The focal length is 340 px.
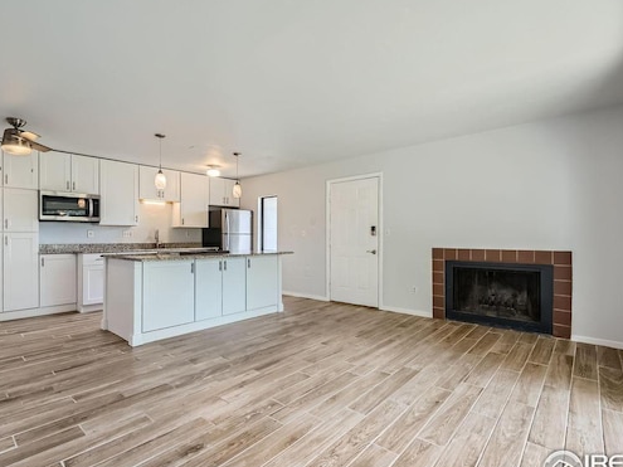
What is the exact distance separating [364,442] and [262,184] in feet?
18.5

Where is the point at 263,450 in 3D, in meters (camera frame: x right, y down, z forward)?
(-0.25, 1.11, 1.68)

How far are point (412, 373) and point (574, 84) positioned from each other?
2.78 m

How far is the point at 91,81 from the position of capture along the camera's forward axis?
2.73 meters

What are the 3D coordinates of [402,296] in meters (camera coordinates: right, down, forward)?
(1.29, 0.92, 4.91)

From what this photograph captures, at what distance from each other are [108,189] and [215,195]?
6.58 ft

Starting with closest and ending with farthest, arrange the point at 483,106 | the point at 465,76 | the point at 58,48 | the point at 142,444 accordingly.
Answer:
the point at 142,444, the point at 58,48, the point at 465,76, the point at 483,106

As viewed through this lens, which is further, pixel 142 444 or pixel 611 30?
pixel 611 30

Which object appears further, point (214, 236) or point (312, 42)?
point (214, 236)

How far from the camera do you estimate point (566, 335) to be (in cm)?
372

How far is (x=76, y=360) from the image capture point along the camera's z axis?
287 cm

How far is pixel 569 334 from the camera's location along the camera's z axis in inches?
146

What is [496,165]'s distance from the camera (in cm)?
420

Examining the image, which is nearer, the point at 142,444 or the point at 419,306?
the point at 142,444

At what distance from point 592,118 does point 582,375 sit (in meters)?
2.55

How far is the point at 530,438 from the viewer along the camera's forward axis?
1.86 meters

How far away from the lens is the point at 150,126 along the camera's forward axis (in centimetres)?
384

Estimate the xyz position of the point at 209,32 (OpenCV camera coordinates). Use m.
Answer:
(-0.65, -1.26, 2.15)

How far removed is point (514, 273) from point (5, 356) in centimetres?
542

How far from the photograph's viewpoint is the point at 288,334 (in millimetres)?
3785

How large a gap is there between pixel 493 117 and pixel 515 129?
0.46 metres

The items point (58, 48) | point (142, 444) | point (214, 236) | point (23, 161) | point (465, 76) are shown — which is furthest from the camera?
point (214, 236)

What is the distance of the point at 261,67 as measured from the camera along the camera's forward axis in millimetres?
2600
